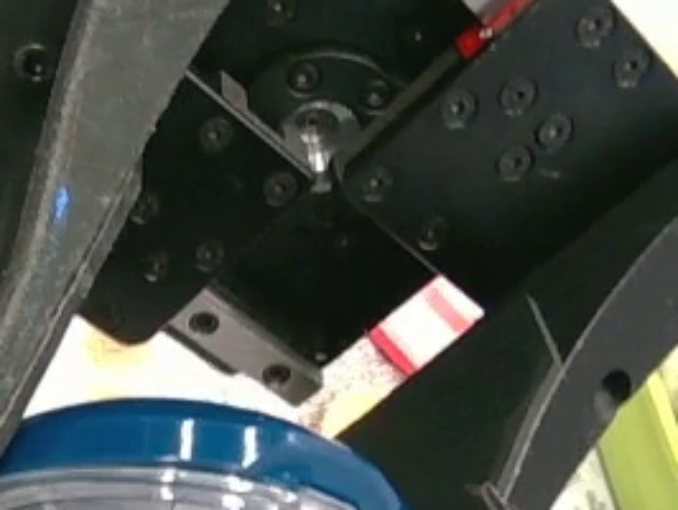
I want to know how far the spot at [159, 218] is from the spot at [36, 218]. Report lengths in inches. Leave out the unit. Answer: 2
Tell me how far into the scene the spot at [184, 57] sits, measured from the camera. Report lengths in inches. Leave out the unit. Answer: 5
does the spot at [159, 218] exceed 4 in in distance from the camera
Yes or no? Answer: Yes.
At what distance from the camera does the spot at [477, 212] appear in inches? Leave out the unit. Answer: 7
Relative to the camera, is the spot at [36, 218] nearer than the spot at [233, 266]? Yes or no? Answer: Yes.
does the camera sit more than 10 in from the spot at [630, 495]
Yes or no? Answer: Yes.
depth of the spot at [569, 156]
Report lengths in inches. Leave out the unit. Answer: 7
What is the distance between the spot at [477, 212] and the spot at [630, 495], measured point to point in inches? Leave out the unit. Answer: 18
